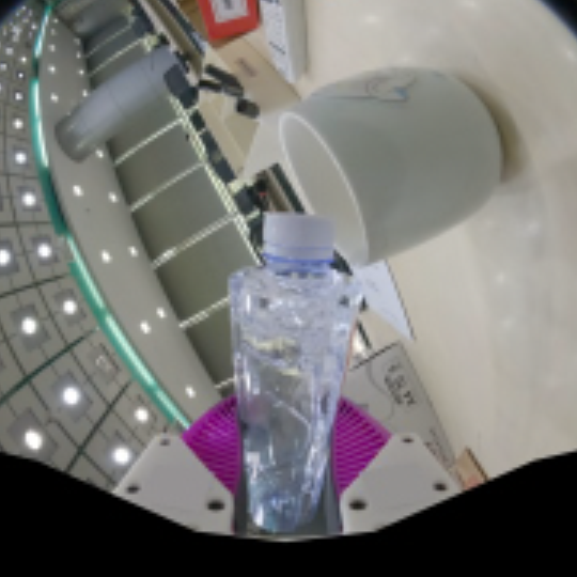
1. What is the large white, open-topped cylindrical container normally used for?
Holding trash or other items
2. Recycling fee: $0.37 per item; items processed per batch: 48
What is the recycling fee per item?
The recycling fee is $0.37 per item.
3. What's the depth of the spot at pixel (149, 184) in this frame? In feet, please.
approximately 16.6 feet
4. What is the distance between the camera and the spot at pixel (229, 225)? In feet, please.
approximately 17.0 feet
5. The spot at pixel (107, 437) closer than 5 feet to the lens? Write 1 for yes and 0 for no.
0
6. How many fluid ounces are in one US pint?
16 fluid ounces
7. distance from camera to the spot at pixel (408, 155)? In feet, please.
approximately 0.3 feet
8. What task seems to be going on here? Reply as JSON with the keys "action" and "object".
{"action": "grasping and holding", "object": "clear plastic bottle"}
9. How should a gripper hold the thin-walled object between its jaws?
Gently but firmly, without crushing it
